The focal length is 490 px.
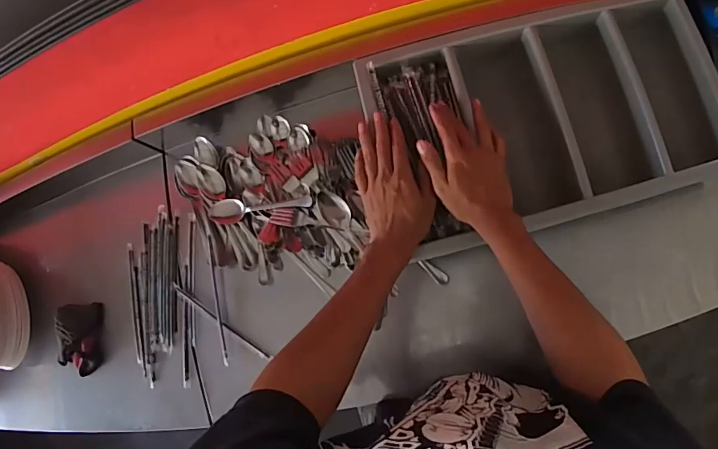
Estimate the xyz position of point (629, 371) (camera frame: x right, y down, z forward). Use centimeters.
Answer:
(24.5, 14.0, 38.9)

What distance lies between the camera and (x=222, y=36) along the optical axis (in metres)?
0.604

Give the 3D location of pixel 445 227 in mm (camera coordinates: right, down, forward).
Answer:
(107, 4, 605)

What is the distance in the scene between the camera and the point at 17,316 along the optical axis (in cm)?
79.5

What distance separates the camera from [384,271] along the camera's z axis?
529 mm

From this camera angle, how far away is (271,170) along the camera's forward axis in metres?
0.708

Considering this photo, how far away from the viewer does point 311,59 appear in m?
0.656

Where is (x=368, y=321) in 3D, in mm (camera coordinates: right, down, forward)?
(9, 100, 501)

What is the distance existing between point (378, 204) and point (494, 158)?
152 millimetres

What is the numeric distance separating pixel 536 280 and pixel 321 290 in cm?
33.9

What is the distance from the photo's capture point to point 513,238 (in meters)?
0.515

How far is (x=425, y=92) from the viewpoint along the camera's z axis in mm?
632

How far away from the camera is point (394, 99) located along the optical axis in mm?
636

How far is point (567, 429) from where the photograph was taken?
375mm
